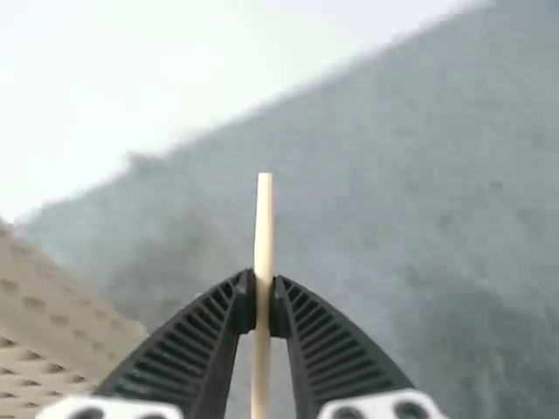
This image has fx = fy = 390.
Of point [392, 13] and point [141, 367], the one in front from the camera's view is point [141, 367].
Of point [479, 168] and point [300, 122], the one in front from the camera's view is point [479, 168].
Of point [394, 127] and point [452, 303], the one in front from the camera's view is point [452, 303].
